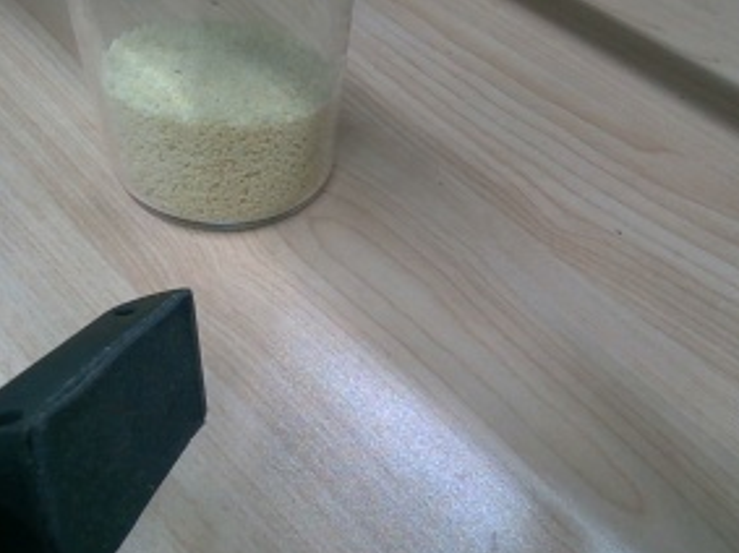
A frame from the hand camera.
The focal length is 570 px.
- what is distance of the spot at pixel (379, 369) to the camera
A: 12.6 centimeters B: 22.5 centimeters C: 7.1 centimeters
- A
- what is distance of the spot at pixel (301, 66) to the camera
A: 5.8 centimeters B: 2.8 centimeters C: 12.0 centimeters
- C
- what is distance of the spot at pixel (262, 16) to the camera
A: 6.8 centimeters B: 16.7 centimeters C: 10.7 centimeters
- C
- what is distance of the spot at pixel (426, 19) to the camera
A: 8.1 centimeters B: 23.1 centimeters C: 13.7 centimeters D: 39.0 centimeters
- B
